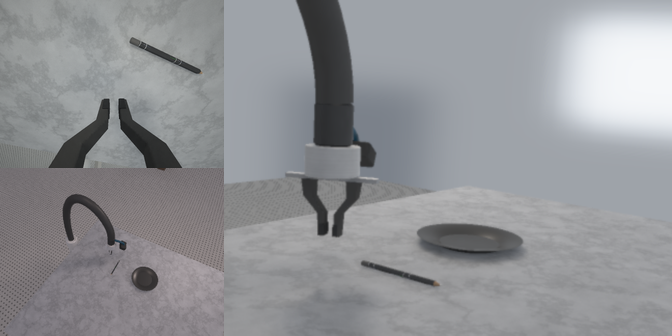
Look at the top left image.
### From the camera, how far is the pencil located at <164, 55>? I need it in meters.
0.132m

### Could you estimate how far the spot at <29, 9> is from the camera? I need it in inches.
4.4in

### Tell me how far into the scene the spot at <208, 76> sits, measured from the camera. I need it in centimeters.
15.7cm

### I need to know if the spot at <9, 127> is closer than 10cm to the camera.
No

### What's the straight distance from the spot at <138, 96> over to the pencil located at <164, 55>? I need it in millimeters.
82mm

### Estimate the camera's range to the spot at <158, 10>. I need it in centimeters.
11.3cm

